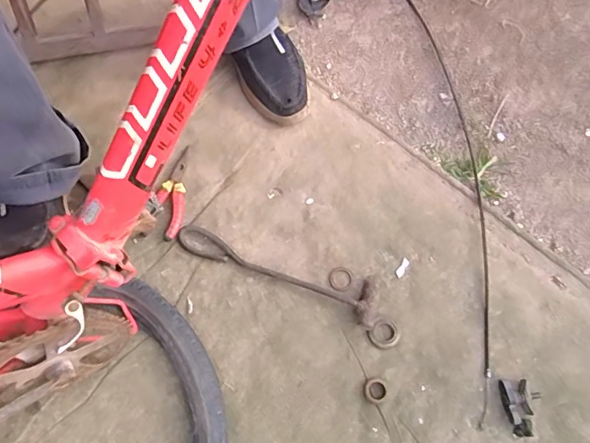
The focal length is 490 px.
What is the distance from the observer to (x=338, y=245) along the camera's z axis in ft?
2.338

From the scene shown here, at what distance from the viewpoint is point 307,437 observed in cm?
63.2

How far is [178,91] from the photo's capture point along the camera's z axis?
0.409 m

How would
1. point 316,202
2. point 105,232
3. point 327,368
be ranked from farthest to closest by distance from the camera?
point 316,202
point 327,368
point 105,232

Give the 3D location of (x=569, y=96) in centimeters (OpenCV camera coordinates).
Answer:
(44.3, -20.1, 80.9)

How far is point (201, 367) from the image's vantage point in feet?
2.051

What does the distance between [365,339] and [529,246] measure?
28.2cm

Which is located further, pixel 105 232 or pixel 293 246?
pixel 293 246

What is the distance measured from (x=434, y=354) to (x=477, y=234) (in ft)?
0.623

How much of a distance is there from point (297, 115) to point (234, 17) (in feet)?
1.218

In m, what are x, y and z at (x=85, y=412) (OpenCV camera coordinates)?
(-0.271, 0.247, 0.632)

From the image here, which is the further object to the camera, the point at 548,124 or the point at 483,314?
the point at 548,124

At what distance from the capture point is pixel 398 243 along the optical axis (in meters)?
0.720

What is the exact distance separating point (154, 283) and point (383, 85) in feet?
1.600

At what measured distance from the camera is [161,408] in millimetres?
637

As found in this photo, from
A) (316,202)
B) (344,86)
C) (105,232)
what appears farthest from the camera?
(344,86)

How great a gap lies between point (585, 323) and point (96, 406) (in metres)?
0.667

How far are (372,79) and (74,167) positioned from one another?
489 mm

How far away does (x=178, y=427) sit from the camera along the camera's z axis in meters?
0.628

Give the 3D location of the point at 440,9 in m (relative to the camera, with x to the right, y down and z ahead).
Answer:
(0.258, -0.377, 0.882)

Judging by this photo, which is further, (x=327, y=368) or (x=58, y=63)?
(x=58, y=63)

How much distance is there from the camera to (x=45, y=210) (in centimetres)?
61.6

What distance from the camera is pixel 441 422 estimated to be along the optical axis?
0.642 metres
